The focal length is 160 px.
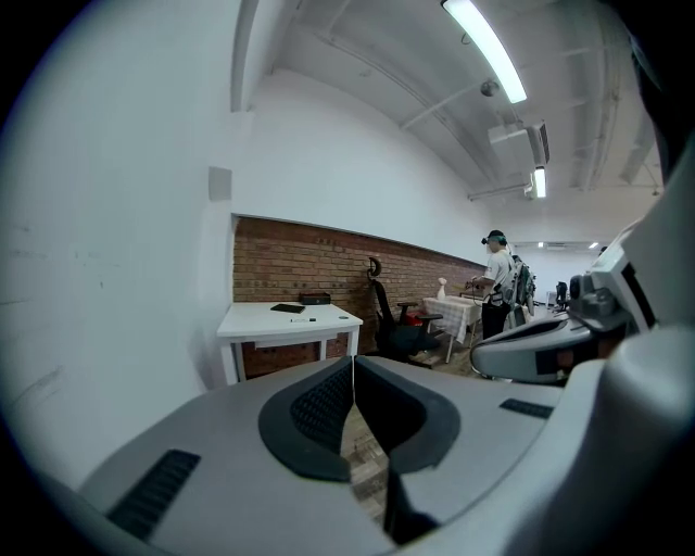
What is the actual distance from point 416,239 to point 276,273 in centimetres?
165.3

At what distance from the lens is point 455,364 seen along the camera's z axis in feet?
5.52

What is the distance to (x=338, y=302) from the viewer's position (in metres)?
1.60

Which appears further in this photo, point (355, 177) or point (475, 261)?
point (475, 261)

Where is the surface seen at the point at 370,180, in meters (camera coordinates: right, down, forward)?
(0.221, -0.988, 1.565)

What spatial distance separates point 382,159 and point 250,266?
70.05 inches

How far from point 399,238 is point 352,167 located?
0.91m

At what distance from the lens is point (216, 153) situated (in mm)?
719

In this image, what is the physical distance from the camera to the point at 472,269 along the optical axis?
3.34 meters

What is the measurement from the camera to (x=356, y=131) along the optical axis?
1442 mm

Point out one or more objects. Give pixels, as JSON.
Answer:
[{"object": "person", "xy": [497, 276]}, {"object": "strip light", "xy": [483, 49]}]

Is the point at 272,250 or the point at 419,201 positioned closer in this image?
the point at 272,250

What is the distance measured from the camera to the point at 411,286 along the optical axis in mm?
2157

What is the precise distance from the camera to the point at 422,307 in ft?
6.86

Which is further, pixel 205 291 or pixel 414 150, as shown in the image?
pixel 414 150

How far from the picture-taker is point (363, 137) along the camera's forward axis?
148.7cm

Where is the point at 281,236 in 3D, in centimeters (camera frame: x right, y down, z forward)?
(-57.2, -33.3, 131.1)

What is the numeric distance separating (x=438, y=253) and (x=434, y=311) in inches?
39.94
